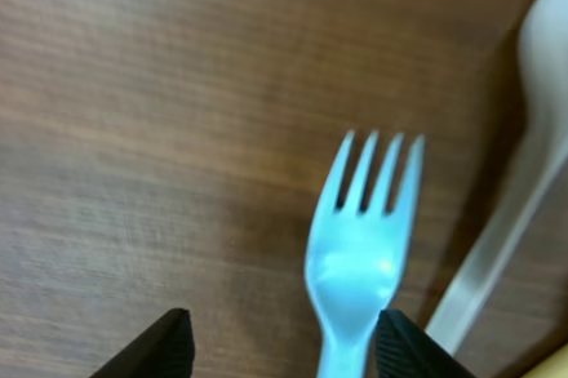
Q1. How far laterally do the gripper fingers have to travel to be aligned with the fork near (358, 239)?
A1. 18 mm right

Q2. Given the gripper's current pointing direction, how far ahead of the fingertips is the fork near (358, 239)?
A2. 17 mm

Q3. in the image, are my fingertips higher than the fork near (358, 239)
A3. no

